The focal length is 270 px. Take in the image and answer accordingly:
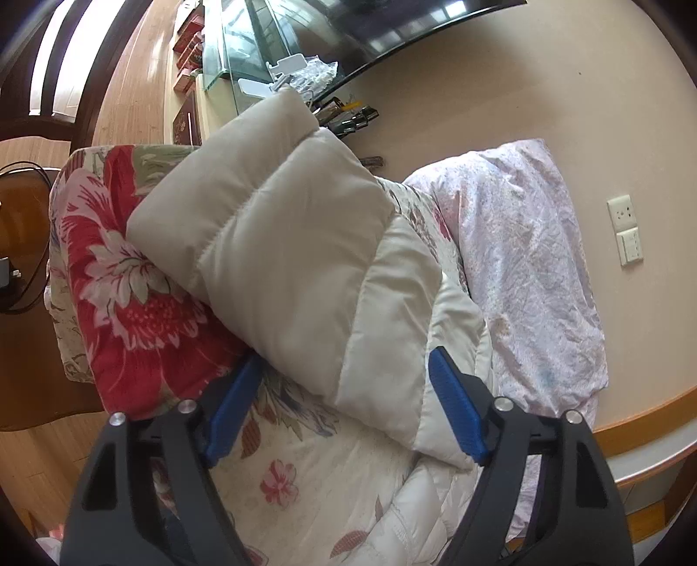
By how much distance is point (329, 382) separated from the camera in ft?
0.437

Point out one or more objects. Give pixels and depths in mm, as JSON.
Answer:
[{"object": "crumpled pale pink duvet", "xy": [532, 270], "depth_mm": 455}, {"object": "floral bedspread", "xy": [131, 314], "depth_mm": 77}]

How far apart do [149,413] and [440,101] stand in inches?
33.11

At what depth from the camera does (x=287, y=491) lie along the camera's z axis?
10.5cm

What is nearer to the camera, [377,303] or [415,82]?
[377,303]

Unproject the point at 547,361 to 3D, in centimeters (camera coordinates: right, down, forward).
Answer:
(43.2, 16.7, 43.8)

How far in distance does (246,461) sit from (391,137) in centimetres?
81.2

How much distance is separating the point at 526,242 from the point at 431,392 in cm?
42.2

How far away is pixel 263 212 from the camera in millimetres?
105

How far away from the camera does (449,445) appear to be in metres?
0.190

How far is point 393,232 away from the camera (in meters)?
0.210

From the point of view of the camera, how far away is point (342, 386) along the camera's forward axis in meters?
0.139

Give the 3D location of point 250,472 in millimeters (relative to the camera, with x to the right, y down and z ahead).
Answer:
(-45, 87, 95)

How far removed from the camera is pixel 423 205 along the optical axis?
1.311 ft

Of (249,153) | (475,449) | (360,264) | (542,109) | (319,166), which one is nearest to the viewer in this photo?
(475,449)

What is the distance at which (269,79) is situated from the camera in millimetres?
549

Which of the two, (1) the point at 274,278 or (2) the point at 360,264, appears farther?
(2) the point at 360,264

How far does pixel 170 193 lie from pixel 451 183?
1.571ft
